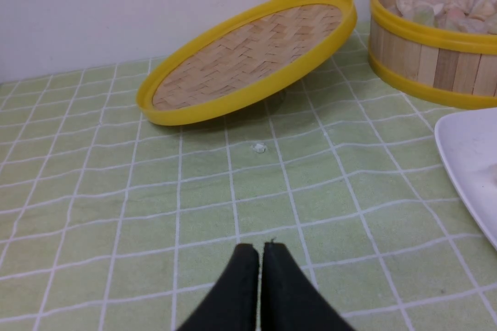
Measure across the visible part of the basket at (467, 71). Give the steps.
Physical size ≈ 7.0 cm
Edge pixels: (444, 104), (461, 32)
Apparent size = sqrt((461 - 444)^2 + (104 - 32)^2) = 74 px
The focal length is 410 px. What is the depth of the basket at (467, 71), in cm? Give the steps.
Distance = focal length * physical size / apparent size = 410 * 7.0 / 74 = 38.8 cm
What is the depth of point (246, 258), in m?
0.103
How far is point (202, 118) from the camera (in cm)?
38.1
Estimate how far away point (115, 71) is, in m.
0.585
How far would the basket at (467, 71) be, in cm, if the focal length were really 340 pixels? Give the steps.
Distance = focal length * physical size / apparent size = 340 * 7.0 / 74 = 32.2 cm
